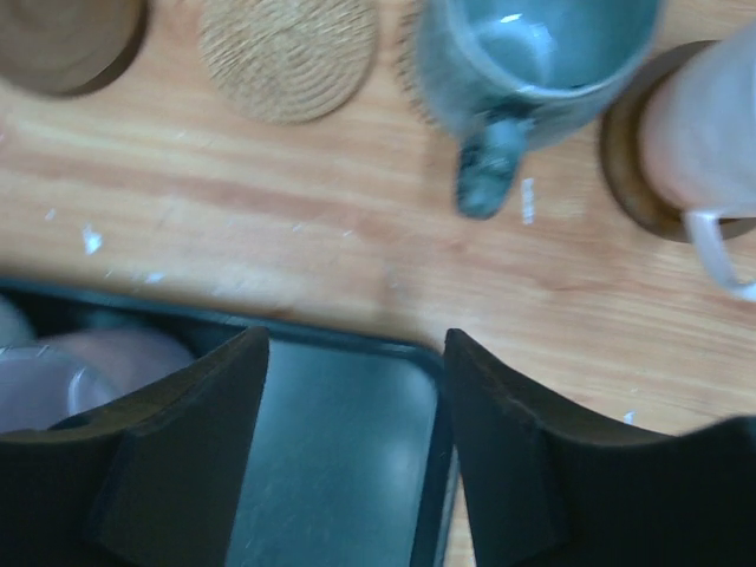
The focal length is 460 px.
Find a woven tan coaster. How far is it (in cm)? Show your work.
Location: (289, 59)
Edges: (206, 61), (370, 61)
Span in pixels = 370 - 206 = 164 px
True span ≈ 9.1 cm
Depth = focal length * true span / span in pixels = 460 * 9.1 / 164 = 25.5 cm
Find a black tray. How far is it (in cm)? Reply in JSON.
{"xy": [350, 481], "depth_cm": 27.1}
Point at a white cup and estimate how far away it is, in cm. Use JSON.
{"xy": [699, 118], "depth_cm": 19.3}
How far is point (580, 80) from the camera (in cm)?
22.4
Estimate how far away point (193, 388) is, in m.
0.094
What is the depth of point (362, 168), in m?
0.261
